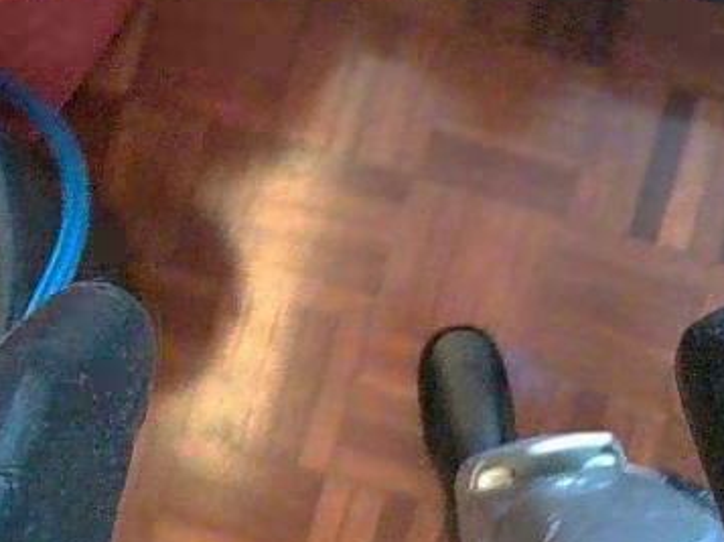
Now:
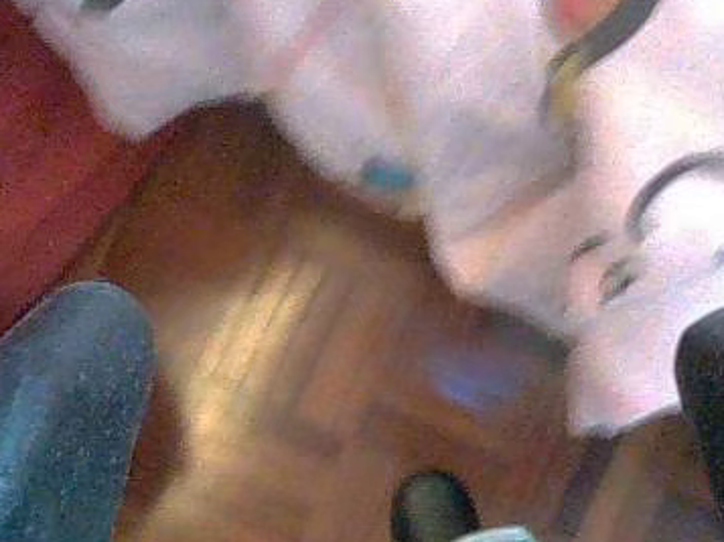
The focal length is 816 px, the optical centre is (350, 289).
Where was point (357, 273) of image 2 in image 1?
[394, 8]
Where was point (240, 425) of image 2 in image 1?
[300, 182]
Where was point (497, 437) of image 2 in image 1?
[561, 150]
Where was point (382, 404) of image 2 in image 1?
[439, 137]
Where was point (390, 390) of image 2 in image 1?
[445, 122]
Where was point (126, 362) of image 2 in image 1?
on the gripper
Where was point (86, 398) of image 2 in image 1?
on the gripper
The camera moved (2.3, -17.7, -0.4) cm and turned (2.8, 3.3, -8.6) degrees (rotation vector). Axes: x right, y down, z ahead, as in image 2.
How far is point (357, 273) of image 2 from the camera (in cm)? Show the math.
Match in image 1: (394, 8)
Lens distortion: small
Corrected for the turn = (394, 8) rotated by (-2.8, -3.3, 8.6) degrees = (385, 59)
Disparity in y = 59 - 273 = -214 px
Pixels from centre = 59 - 289 = -230 px
Depth = (focal length * move down - pixels from centre * move ahead) / disparity = (816 * (-17.7) - (-230) * (-0.4)) / (-214) = (-14443.2 - 92) / (-214) = -14535.2 / (-214) = 67.9 cm
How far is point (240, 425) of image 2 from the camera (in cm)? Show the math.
Match in image 1: (300, 182)
Lens distortion: small
Corrected for the turn = (300, 182) rotated by (-2.8, -3.3, 8.6) degrees = (267, 212)
Disparity in y = 212 - 425 = -213 px
Pixels from centre = 212 - 289 = -77 px
Depth = (focal length * move down - pixels from centre * move ahead) / disparity = (816 * (-17.7) - (-77) * (-0.4)) / (-213) = (-14443.2 - 30.8) / (-213) = -14474 / (-213) = 68.0 cm
